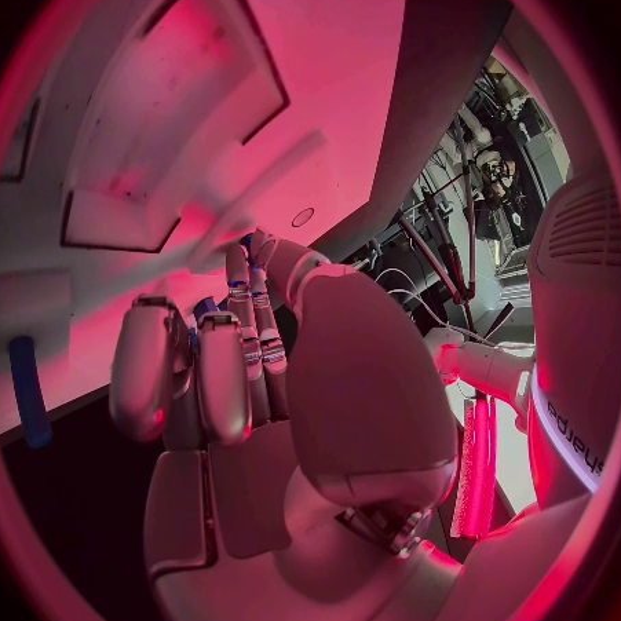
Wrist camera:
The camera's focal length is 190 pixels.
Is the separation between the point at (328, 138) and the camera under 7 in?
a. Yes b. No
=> a
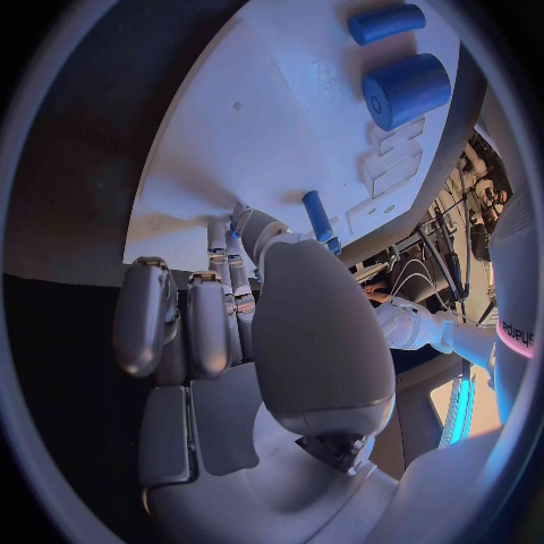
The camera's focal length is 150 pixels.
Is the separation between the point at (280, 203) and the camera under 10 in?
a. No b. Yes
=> b
